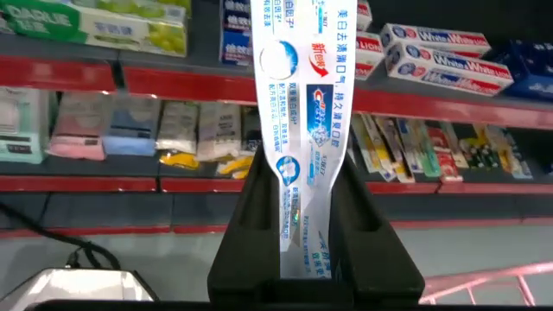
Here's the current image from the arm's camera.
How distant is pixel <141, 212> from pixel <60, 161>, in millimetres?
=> ~412 mm
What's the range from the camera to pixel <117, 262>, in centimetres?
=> ~107.0 cm
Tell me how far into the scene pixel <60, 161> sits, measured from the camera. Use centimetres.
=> ~69.7 cm
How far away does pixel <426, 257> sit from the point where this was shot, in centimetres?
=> ~132.9 cm
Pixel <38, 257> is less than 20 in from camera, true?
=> nope
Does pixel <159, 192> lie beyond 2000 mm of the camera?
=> nope
